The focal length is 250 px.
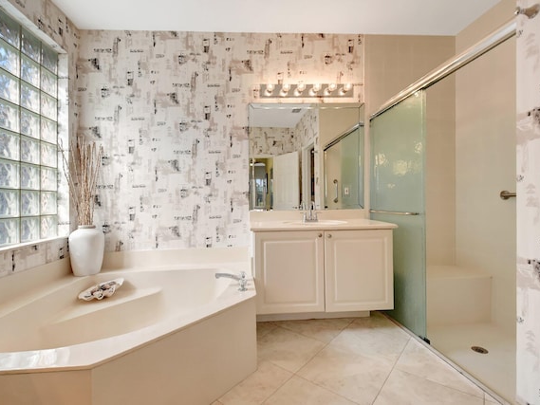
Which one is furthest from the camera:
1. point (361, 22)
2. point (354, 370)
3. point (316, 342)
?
point (361, 22)

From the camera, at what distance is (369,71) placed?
230 cm

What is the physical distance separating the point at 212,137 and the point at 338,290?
62.3 inches

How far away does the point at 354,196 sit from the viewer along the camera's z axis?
7.59ft

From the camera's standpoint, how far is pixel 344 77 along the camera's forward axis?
2288 mm

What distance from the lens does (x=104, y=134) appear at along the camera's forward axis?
2.04 m

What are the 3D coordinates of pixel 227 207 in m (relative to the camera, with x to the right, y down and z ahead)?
(-0.38, 0.04, 2.18)

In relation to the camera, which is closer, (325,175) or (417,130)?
(417,130)

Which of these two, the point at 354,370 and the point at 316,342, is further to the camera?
the point at 316,342

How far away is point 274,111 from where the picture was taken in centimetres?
221

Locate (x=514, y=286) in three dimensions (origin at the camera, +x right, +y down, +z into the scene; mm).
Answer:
(1664, 575, 1778)

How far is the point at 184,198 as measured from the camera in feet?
6.98

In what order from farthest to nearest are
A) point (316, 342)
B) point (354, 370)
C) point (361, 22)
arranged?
point (361, 22), point (316, 342), point (354, 370)

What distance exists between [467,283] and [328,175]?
1.31 metres

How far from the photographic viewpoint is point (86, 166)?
1946 millimetres

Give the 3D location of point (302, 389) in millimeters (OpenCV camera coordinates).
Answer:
(163, 963, 1307)

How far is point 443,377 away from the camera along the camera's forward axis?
140 centimetres

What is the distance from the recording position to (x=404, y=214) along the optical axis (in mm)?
1874

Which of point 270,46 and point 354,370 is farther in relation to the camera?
point 270,46

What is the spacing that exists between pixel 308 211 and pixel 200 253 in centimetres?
101

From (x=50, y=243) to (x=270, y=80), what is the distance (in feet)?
6.91

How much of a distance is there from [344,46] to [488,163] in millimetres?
1517

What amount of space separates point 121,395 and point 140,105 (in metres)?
1.99
